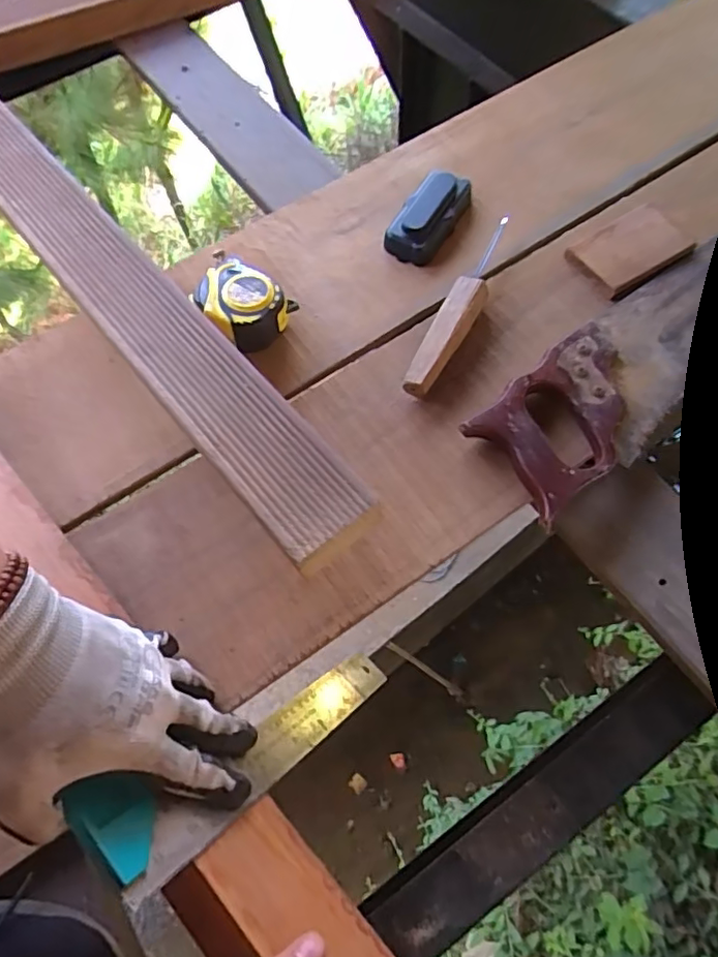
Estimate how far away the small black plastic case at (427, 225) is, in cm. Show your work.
Opposite edges: (458, 176), (398, 261)
True span parallel to the image plane ≈ 10.3 cm
Apparent span = sqrt((458 - 398)^2 + (261 - 176)^2) = 104 px
Focal length ≈ 590 px
Distance = focal length * true span / apparent span = 590 * 10.3 / 104 = 58.4 cm
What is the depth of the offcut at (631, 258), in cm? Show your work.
Opposite edges: (566, 256), (696, 244)
True span parallel to the image plane ≈ 12.2 cm
Apparent span = sqrt((696 - 566)^2 + (256 - 244)^2) = 131 px
Distance = focal length * true span / apparent span = 590 * 12.2 / 131 = 54.9 cm
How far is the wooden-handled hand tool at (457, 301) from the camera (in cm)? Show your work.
Opposite edges: (508, 217), (405, 392)
True span parallel to the image plane ≈ 18.3 cm
Apparent span = sqrt((508 - 405)^2 + (392 - 217)^2) = 203 px
Distance = focal length * true span / apparent span = 590 * 18.3 / 203 = 53.2 cm
